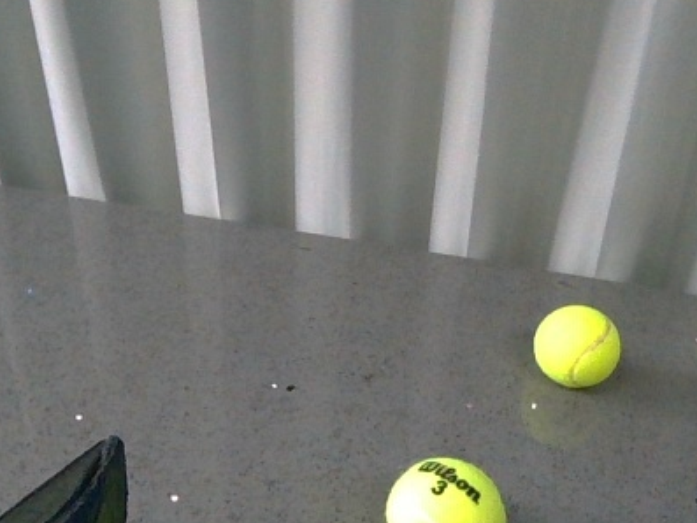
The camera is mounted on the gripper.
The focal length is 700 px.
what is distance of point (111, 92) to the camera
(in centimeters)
It's 79 cm away.
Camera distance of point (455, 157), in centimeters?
About 71 cm from the camera.
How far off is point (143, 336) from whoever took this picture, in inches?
About 23 in from the camera.
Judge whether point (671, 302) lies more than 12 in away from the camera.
yes
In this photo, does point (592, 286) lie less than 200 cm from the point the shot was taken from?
yes
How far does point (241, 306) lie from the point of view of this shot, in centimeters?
65 cm from the camera.
